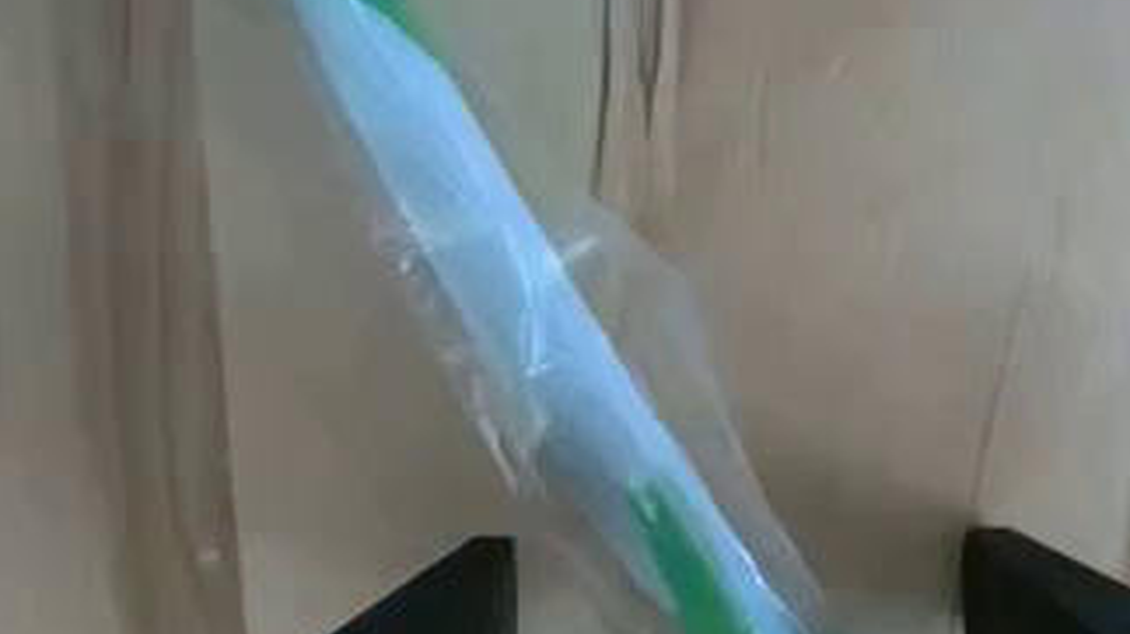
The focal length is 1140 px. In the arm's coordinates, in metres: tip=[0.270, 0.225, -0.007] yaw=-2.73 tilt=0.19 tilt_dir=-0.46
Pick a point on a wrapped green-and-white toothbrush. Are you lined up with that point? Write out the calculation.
Wrapped green-and-white toothbrush: at (526, 380)
Going straight down, the gripper lands at: (762, 570)
Offset right in the picture ~ -0.022 m
Offset up in the picture ~ 0.019 m
Picture right, in the arm's axes = (cos(yaw), sin(yaw)) = (cos(-2.73), sin(-2.73)) = (-0.916, -0.400)
Picture up, in the arm's axes = (-sin(yaw), cos(yaw)) = (0.400, -0.916)
Move = offset right * picture right + offset up * picture up = -0.022 * (-0.916, -0.400) + 0.019 * (0.400, -0.916) = (0.028, -0.009) m
Target = tip + move = (0.270, 0.225) + (0.028, -0.009) = (0.298, 0.216) m
Distance to move = sqrt(0.028**2 + (-0.009)**2) = 0.029 m
Lined up (within 0.02 m)? 0.029 >= 0.02, so no
